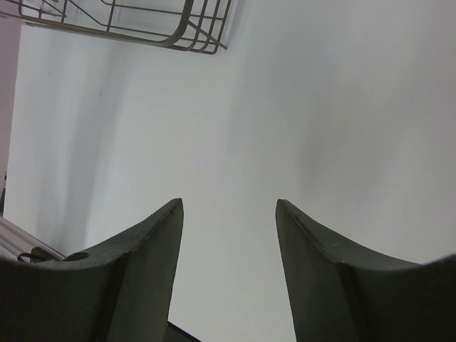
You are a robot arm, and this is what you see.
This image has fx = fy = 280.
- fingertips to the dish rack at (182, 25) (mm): 197
